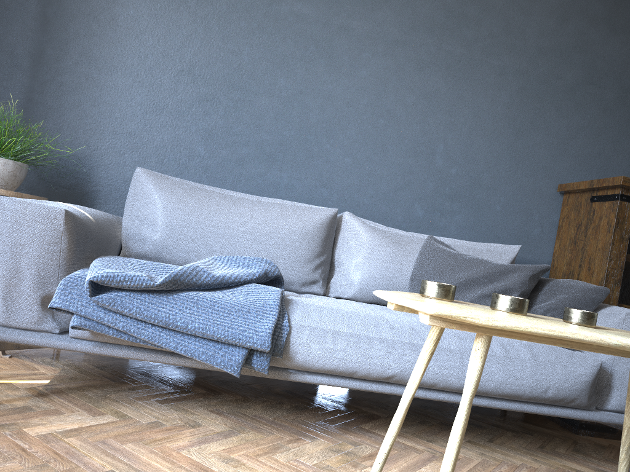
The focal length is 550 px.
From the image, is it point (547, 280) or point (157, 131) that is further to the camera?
point (157, 131)

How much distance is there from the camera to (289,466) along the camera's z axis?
59.0 inches

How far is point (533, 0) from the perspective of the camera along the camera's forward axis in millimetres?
2810

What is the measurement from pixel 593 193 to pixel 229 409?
6.48 feet

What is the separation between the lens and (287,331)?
1637 millimetres

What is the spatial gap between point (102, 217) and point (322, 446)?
1.15 meters

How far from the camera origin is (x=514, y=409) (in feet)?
5.92

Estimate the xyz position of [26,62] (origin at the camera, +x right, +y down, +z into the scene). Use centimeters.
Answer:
(-124, -79, 235)

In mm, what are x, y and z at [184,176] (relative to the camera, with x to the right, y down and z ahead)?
(-595, -314, 2495)

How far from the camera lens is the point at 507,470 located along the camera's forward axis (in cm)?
180

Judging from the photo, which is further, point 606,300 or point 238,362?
point 606,300

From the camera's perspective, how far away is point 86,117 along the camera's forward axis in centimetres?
241

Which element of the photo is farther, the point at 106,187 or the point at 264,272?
the point at 106,187

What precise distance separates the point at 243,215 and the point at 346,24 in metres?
1.13

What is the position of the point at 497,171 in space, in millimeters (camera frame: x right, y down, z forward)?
(935, -377, 2795)

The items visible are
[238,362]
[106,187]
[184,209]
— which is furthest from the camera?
[106,187]

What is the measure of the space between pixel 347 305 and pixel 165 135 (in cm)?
117

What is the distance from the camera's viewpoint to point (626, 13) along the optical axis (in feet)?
9.57

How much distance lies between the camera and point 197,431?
1.63m

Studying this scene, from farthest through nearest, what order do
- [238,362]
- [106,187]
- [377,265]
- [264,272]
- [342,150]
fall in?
[342,150]
[106,187]
[377,265]
[264,272]
[238,362]

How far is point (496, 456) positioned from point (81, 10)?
2.48 m

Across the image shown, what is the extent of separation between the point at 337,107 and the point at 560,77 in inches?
47.8

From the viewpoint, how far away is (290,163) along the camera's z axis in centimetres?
259
